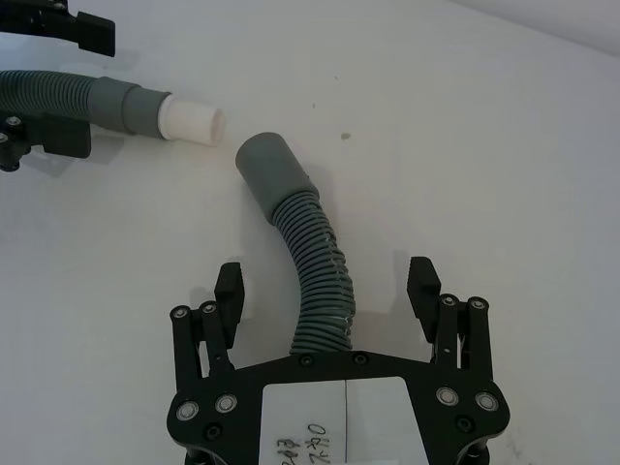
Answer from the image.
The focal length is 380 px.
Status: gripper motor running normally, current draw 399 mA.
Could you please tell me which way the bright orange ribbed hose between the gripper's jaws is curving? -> That ribbed hose is grey-green, not orange.
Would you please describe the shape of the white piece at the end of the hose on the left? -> A short cylindrical tube
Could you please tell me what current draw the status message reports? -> 399 mA
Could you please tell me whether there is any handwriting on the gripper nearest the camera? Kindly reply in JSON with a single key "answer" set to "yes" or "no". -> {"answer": "yes"}
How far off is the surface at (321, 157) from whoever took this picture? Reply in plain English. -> I'd estimate 0.193 m.
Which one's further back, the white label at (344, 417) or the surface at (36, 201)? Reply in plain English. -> The surface at (36, 201).
